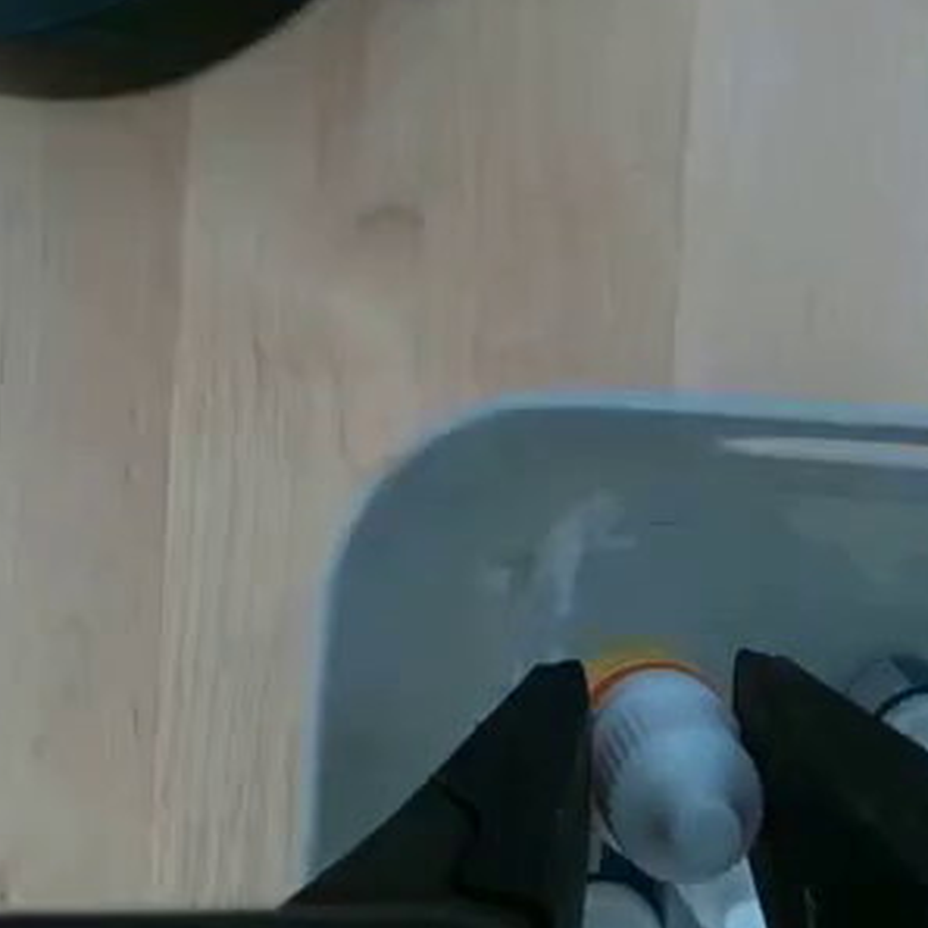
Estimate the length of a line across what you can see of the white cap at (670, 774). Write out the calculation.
Actual size: about 2.0 cm
Edge pixels: (626, 679), (718, 877)
Size in pixels = sqrt((718 - 626)^2 + (877 - 679)^2) = 218 px
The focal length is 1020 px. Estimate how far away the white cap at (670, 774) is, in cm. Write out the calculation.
Depth = focal length * actual size / size in pixels = 1020 * 2.0 / 218 = 9.4 cm
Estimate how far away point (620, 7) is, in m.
0.174
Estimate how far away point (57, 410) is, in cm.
18.9
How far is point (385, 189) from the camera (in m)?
0.180
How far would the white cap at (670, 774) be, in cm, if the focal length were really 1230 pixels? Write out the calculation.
Depth = focal length * actual size / size in pixels = 1230 * 2.0 / 218 = 11.3 cm
